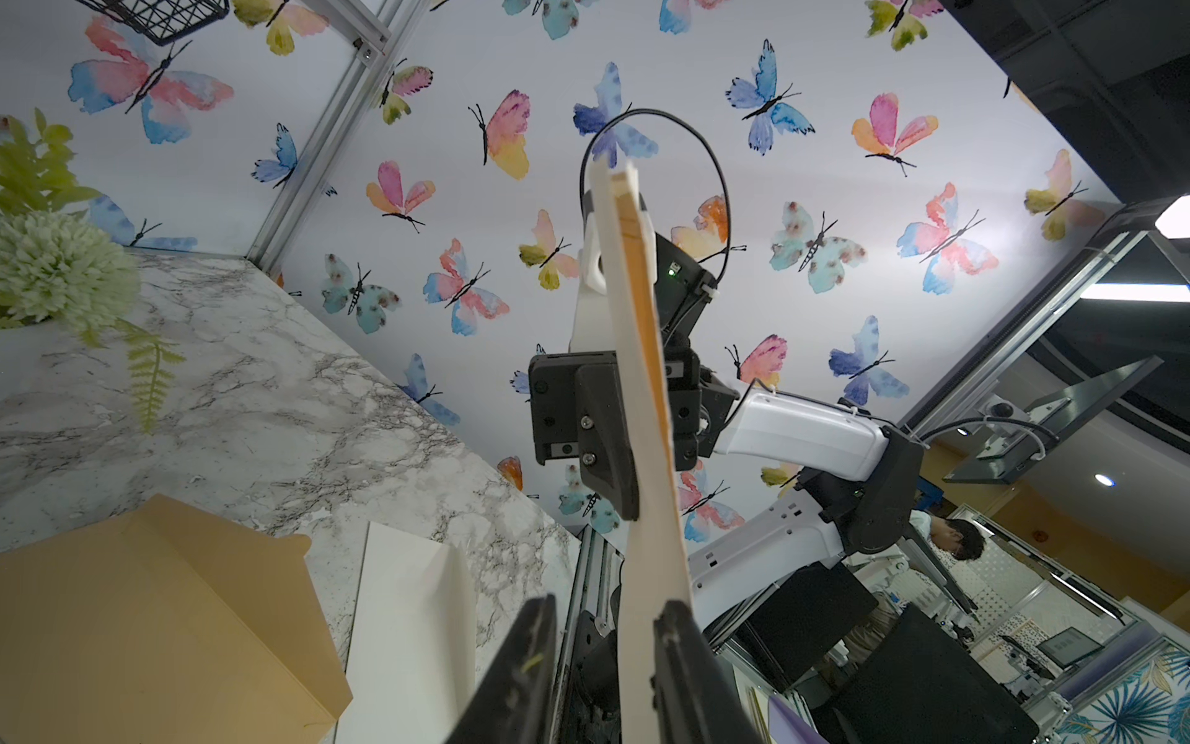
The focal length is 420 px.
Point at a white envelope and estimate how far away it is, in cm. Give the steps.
Position in the image: (411, 655)
Edge pixels: (352, 632), (474, 651)
Size in the image = sqrt((474 - 352)^2 + (651 - 632)^2) = 123 px
Actual size: about 12.4 cm
Depth = focal length * actual size / size in the image = 420 * 12.4 / 123 = 42.3 cm
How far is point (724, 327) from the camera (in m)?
0.72
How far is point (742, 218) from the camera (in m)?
0.68
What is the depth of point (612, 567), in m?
0.76
